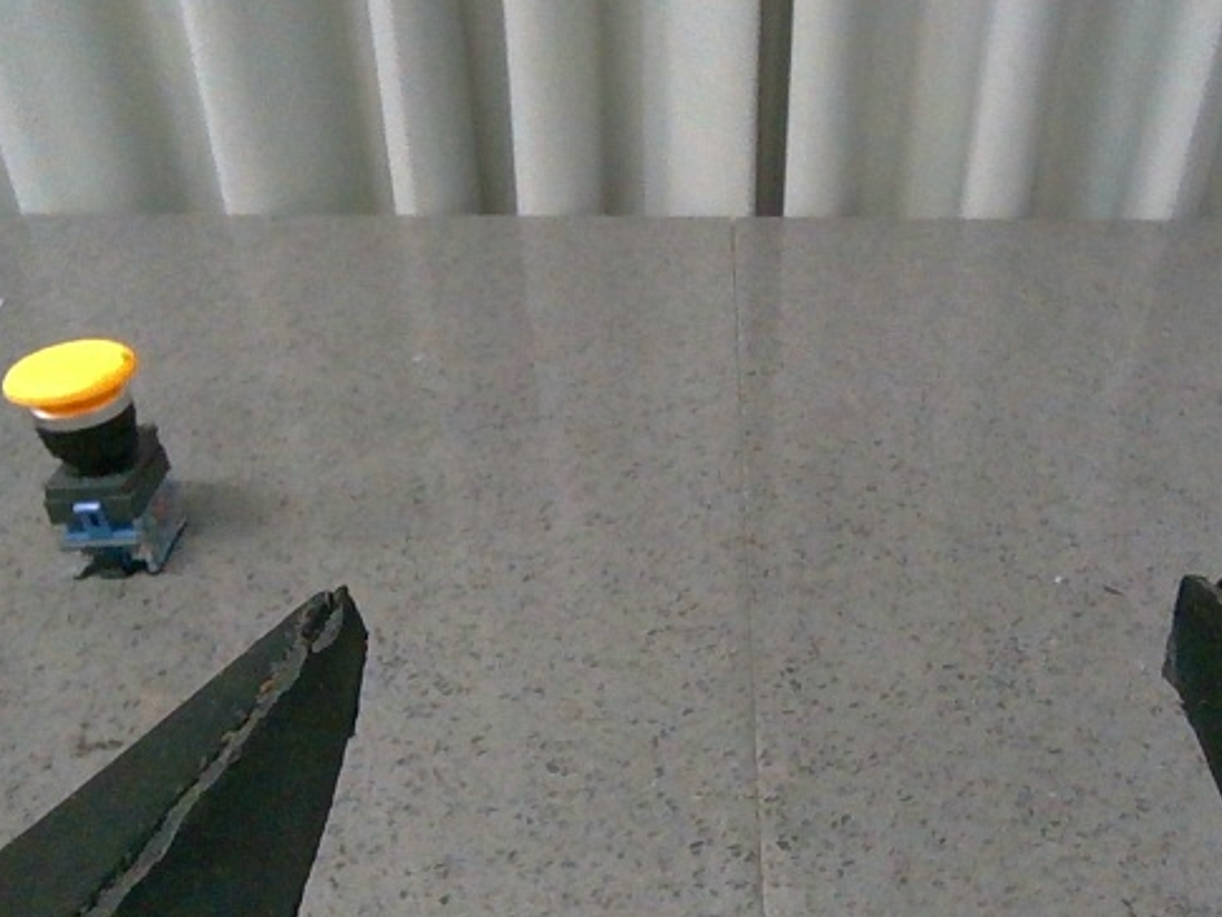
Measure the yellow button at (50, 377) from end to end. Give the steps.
Real span ≈ 3.9 cm
Endpoints: (3, 377), (127, 377)
Apparent span = 127 − 3 = 124 px
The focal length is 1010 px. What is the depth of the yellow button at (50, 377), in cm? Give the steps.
Distance = focal length × real span / apparent span = 1010 × 3.9 / 124 = 31.8 cm
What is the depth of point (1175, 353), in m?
0.491
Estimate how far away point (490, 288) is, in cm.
55.5
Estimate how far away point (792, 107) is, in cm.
63.1
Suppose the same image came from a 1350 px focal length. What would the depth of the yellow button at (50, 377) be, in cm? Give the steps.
Distance = focal length × real span / apparent span = 1350 × 3.9 / 124 = 42.5 cm
